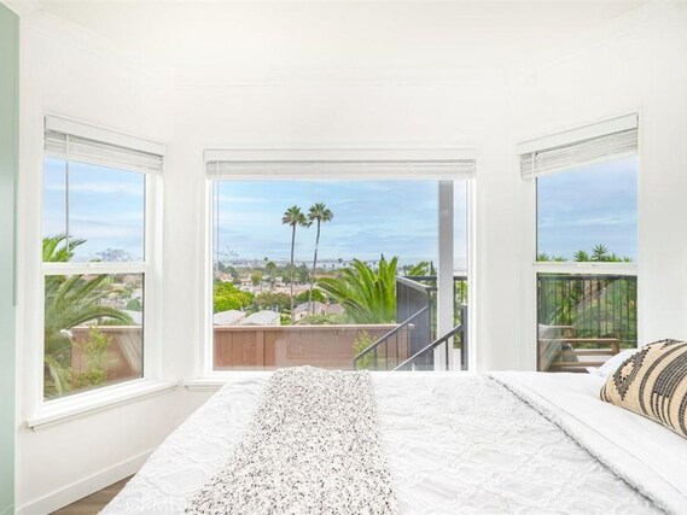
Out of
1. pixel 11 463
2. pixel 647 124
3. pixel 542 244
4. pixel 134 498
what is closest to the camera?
pixel 134 498

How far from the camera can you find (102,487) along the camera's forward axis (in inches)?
96.2

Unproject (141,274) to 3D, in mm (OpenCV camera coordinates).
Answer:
(-1294, 108, 2792)

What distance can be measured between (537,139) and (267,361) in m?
2.26

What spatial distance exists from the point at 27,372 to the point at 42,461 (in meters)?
0.46

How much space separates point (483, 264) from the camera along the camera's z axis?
9.44ft

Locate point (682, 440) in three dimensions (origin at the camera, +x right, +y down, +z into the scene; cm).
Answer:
(87, 47, 114)

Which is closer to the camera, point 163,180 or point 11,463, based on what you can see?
point 11,463

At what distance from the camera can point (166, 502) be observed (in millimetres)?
953

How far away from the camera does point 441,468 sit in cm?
112

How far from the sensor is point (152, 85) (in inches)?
108

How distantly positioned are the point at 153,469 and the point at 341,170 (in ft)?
6.98

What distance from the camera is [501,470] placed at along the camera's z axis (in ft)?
3.60

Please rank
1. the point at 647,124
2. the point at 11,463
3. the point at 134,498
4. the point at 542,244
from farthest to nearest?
the point at 542,244 → the point at 647,124 → the point at 11,463 → the point at 134,498

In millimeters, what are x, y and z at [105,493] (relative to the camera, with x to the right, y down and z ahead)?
(-1318, 1311, 2409)

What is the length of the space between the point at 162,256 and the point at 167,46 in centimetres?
126

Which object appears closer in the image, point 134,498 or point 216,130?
point 134,498

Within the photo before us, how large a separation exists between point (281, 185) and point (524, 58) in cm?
171

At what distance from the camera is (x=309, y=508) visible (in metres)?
0.89

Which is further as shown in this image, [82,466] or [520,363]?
[520,363]

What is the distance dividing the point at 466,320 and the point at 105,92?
8.72ft

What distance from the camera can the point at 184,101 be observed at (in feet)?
9.33

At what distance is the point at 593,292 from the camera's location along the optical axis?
258 centimetres
